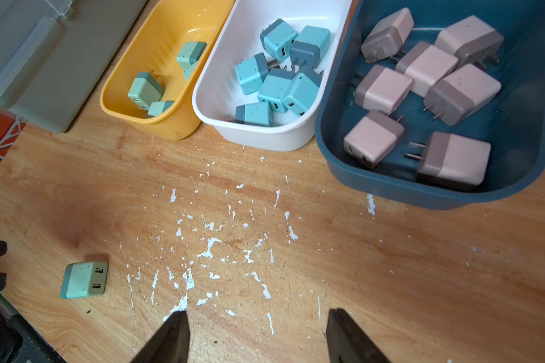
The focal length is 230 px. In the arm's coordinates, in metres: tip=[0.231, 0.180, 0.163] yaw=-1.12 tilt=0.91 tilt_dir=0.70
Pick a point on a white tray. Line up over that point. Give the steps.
White tray: at (322, 10)
Spot straight below the gripper: (303, 308)
Error right in the image ≈ 0.057 m
Error up in the image ≈ 0.366 m
Image right, in the arm's axes = (cos(yaw), sin(yaw)) = (cos(-1.12), sin(-1.12)) = (0.436, -0.900)
Image up, in the arm's axes = (-sin(yaw), cos(yaw)) = (0.900, 0.436)
Move = error right × image right + error up × image up = 0.057 × (0.436, -0.900) + 0.366 × (0.900, 0.436) = (0.354, 0.108) m
New position = tip + move = (0.231, 0.180) + (0.354, 0.108) = (0.585, 0.288) m
Distance to move = √(0.354² + 0.108²) = 0.370 m
Already lined up (within 0.02 m)? 0.370 ≥ 0.02, so no
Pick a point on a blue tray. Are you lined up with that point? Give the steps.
Blue tray: at (513, 123)
Spot straight below the gripper: (303, 308)
Error right in the image ≈ 0.190 m
Error up in the image ≈ 0.135 m
Image right, in the arm's axes = (cos(yaw), sin(yaw)) = (cos(-1.12), sin(-1.12)) = (0.436, -0.900)
Image up, in the arm's axes = (-sin(yaw), cos(yaw)) = (0.900, 0.436)
Move = error right × image right + error up × image up = 0.190 × (0.436, -0.900) + 0.135 × (0.900, 0.436) = (0.204, -0.112) m
New position = tip + move = (0.231, 0.180) + (0.204, -0.112) = (0.435, 0.068) m
Distance to move = √(0.204² + (-0.112)²) = 0.233 m
Lined up (within 0.02 m)? 0.233 ≥ 0.02, so no
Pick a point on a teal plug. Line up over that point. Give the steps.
Teal plug: at (279, 34)
Spot straight below the gripper: (303, 308)
Error right in the image ≈ -0.006 m
Error up in the image ≈ 0.336 m
Image right, in the arm's axes = (cos(yaw), sin(yaw)) = (cos(-1.12), sin(-1.12)) = (0.436, -0.900)
Image up, in the arm's axes = (-sin(yaw), cos(yaw)) = (0.900, 0.436)
Move = error right × image right + error up × image up = -0.006 × (0.436, -0.900) + 0.336 × (0.900, 0.436) = (0.300, 0.152) m
New position = tip + move = (0.231, 0.180) + (0.300, 0.152) = (0.531, 0.332) m
Distance to move = √(0.300² + 0.152²) = 0.336 m
Already lined up (within 0.02 m)? 0.336 ≥ 0.02, so no
